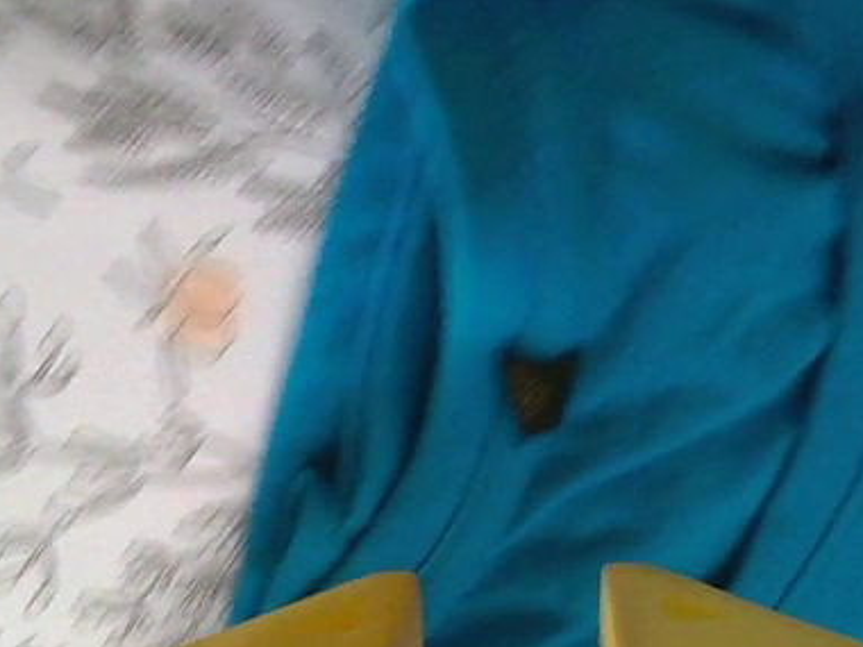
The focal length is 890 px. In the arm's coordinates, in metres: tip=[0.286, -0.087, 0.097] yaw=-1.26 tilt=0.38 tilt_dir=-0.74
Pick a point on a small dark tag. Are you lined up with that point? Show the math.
Small dark tag: at (534, 391)
Going straight down, the gripper lands at: (376, 383)
Gap right in the image: about 0.026 m
Gap up in the image: about -0.002 m
Image right, in the arm's axes = (cos(yaw), sin(yaw)) = (cos(-1.26), sin(-1.26)) = (0.306, -0.952)
Image up, in the arm's axes = (-sin(yaw), cos(yaw)) = (0.952, 0.306)
Move = gap right * image right + gap up * image up = 0.026 * (0.306, -0.952) + (-0.002) * (0.952, 0.306) = (0.006, -0.025) m
Goal = tip + move = (0.286, -0.087) + (0.006, -0.025) = (0.292, -0.112) m
Distance to move = sqrt(0.006^2 + (-0.025)^2) = 0.026 m
Lined up (within 0.02 m)? 0.026 >= 0.02, so no
